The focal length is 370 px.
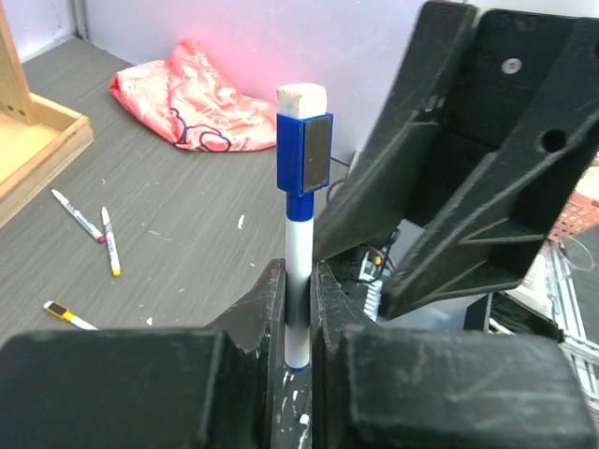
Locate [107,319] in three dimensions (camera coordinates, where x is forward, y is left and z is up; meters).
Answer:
(0.505, 0.267, -0.130)

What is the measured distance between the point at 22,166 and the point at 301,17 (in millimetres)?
560

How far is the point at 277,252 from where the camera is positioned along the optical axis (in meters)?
0.662

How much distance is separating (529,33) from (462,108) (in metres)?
0.036

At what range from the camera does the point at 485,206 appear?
122 millimetres

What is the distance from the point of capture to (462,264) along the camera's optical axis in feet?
0.458

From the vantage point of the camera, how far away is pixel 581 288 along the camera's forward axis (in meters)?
0.873

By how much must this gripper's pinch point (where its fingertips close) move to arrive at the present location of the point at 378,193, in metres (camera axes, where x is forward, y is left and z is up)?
(0.004, -0.035, 0.031)

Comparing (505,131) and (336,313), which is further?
(505,131)

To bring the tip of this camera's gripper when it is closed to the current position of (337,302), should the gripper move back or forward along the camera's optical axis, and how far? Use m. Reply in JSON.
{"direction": "back", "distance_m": 0.052}

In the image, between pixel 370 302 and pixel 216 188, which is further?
pixel 216 188

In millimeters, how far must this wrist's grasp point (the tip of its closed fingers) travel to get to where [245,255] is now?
496

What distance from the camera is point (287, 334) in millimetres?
134

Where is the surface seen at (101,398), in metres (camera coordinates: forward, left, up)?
(0.031, 0.017, -0.015)

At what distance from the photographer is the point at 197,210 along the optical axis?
0.661 meters

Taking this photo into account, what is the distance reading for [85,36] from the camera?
0.879 meters

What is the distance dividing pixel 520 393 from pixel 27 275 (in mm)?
621

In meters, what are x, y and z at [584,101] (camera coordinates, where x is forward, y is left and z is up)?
(0.120, -0.094, 0.041)

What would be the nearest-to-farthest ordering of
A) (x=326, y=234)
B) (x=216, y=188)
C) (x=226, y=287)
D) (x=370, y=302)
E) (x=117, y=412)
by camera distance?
(x=117, y=412)
(x=326, y=234)
(x=226, y=287)
(x=370, y=302)
(x=216, y=188)

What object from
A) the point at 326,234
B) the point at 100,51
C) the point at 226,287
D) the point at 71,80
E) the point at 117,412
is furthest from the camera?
the point at 100,51

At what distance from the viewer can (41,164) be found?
0.568 m

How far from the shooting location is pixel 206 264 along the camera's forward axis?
0.602 metres

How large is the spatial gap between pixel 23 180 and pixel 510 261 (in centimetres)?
64.0

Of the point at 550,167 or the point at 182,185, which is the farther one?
the point at 182,185

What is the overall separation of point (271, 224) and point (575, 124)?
593 mm

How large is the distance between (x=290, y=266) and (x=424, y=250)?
4.5cm

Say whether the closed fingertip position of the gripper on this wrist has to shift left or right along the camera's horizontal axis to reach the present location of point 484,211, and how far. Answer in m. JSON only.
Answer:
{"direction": "right", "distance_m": 0.064}
